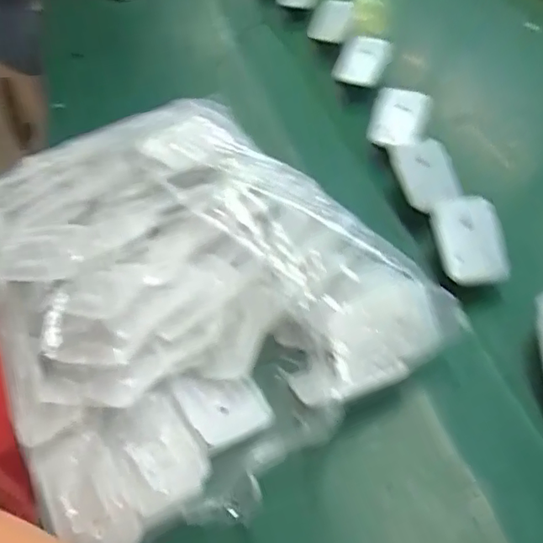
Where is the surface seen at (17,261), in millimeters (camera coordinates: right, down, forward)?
(-175, -7, 384)

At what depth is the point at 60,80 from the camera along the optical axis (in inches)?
48.87

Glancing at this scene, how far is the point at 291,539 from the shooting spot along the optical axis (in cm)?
30.7

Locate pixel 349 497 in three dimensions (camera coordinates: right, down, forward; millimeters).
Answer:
(45, 131, 322)

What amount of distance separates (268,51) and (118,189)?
40.3 cm

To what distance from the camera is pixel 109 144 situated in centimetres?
44.2

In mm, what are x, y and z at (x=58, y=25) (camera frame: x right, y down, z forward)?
(-410, -473, 1071)

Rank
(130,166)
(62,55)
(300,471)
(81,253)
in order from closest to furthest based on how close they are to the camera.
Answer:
1. (300,471)
2. (81,253)
3. (130,166)
4. (62,55)

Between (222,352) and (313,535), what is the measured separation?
122 millimetres

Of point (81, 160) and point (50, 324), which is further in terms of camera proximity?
point (81, 160)

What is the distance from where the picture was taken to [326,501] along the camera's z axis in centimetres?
32.1

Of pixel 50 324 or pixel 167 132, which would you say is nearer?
pixel 50 324

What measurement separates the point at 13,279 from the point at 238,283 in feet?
0.507

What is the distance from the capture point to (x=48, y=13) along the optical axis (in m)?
1.038

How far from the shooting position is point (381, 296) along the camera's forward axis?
0.355 meters

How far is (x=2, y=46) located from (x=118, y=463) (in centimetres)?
114.0

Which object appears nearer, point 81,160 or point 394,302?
point 394,302

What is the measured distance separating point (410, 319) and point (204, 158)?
188 millimetres

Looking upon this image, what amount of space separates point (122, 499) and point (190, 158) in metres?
0.234

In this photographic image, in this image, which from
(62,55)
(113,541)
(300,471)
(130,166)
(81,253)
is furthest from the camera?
(62,55)

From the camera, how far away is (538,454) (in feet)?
1.065

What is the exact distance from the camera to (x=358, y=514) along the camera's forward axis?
314 mm

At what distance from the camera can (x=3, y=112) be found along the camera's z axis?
4.961 feet
